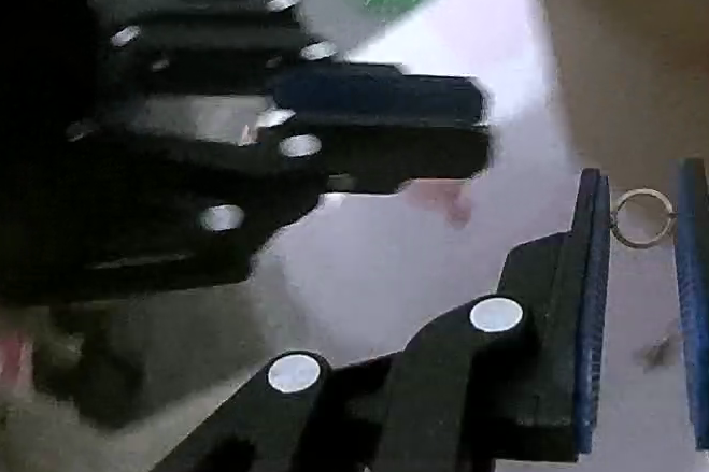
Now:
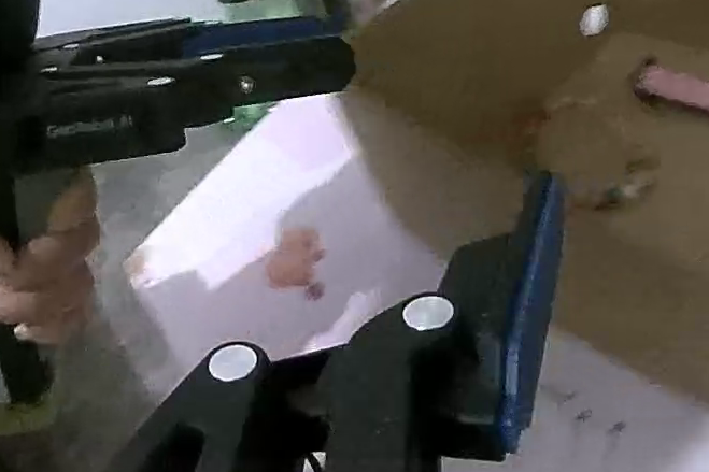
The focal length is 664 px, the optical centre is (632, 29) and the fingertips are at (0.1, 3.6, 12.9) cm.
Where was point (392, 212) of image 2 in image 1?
[571, 133]
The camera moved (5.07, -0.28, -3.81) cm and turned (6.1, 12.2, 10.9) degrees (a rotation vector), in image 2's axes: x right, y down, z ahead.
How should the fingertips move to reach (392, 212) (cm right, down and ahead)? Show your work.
Same point in image 1: (571, 133)
Lens distortion: too large to triangulate
Depth by eye ≈ 32.9 cm
Right of the camera ≈ -12.8 cm
Down from the camera ≈ 9.8 cm
From the fingertips = (right, down, depth) − fingertips = (-12.8, 9.8, 32.9) − (0.1, 3.6, 12.9) = (-12.9, 6.2, 20.0) cm
Between the fingers? no
